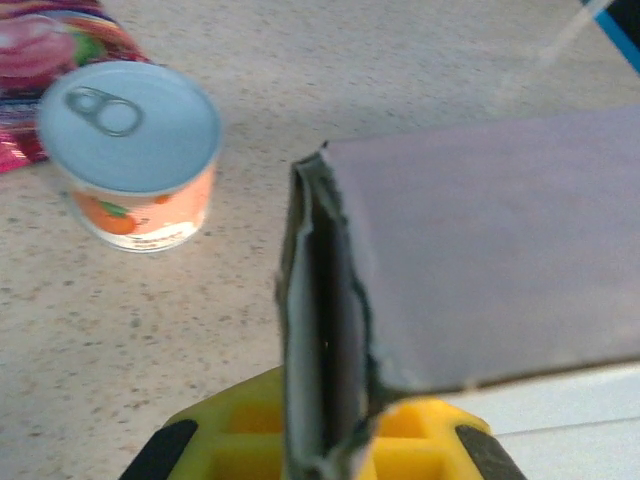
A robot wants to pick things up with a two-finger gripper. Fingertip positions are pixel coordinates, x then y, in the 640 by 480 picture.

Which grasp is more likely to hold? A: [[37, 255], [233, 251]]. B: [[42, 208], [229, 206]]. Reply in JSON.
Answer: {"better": "B", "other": "slips"}

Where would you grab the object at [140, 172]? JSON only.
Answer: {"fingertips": [[39, 169], [228, 159]]}

